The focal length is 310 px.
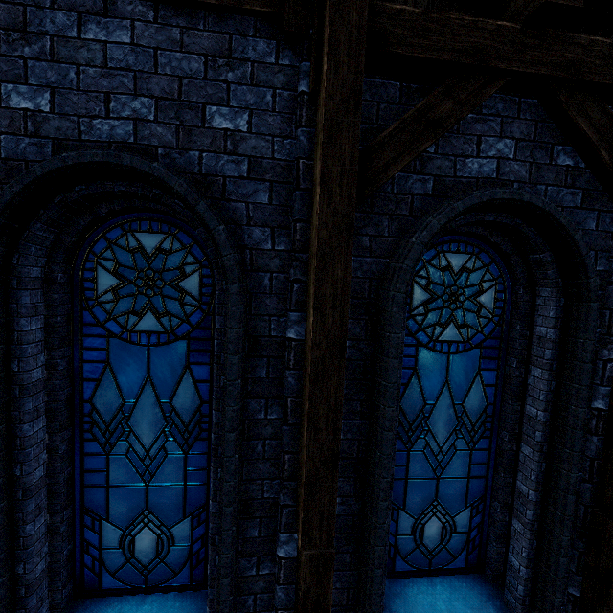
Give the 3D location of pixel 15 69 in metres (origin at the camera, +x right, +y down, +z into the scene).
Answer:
(-2.10, -1.71, 2.21)

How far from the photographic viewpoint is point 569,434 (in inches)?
107

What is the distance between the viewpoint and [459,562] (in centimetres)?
344

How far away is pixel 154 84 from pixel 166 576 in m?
4.45

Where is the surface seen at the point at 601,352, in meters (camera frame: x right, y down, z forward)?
(2.81, 0.44, 2.93)

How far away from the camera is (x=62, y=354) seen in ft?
8.89

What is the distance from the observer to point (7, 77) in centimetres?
221

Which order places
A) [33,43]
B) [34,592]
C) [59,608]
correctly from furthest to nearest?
1. [59,608]
2. [34,592]
3. [33,43]

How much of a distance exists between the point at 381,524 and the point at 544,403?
6.12ft

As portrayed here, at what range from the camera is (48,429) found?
2723 millimetres

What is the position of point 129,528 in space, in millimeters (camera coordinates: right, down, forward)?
(-1723, 2162, 2988)

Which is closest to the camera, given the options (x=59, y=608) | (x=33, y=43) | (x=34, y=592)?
(x=33, y=43)

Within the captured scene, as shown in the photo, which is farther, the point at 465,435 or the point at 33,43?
the point at 465,435

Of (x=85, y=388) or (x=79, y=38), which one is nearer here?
(x=79, y=38)

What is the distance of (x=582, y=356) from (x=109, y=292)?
4221mm

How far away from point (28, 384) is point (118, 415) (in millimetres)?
768

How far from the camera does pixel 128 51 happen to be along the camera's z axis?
7.50 ft

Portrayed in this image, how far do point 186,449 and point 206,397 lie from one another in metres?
0.55

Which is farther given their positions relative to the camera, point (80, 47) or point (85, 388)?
point (85, 388)

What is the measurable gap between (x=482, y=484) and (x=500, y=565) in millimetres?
909

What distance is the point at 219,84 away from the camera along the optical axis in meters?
2.38

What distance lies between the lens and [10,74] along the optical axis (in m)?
2.21

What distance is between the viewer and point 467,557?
345cm
